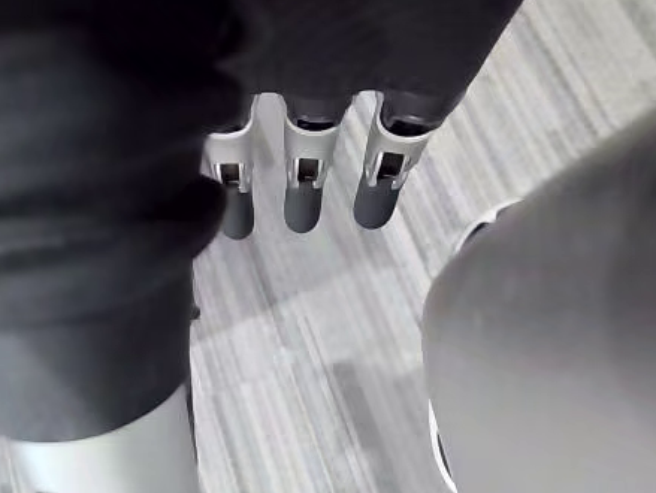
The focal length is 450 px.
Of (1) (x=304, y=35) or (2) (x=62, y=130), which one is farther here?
(1) (x=304, y=35)

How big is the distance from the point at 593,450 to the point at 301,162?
117mm

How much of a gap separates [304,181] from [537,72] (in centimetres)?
58.8

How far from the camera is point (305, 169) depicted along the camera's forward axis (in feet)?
0.546

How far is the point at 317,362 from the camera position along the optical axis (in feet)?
2.132

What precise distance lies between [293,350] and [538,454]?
574 mm

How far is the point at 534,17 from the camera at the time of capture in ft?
2.186

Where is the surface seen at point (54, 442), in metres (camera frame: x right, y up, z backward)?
(-0.036, -0.026, -0.055)

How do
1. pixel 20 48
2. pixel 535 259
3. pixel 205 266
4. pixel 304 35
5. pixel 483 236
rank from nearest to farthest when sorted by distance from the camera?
pixel 20 48, pixel 304 35, pixel 535 259, pixel 483 236, pixel 205 266

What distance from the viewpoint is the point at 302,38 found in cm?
7.9

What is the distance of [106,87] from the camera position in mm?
44

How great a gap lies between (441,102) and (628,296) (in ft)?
0.200

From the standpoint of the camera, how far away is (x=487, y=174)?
0.637 m

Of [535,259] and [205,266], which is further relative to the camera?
[205,266]

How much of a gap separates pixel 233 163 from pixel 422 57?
7.2 cm

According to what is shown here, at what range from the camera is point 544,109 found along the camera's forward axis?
63.5cm

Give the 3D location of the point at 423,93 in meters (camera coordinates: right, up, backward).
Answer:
(0.021, 0.035, -0.110)

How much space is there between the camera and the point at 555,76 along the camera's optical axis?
641mm

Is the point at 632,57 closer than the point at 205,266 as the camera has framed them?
Yes

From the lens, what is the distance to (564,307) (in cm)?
10.3

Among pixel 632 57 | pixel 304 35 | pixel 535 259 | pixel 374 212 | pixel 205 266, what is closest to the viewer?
pixel 304 35

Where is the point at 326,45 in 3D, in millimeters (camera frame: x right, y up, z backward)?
(-1, 35, -83)

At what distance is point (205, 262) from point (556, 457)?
0.684 metres
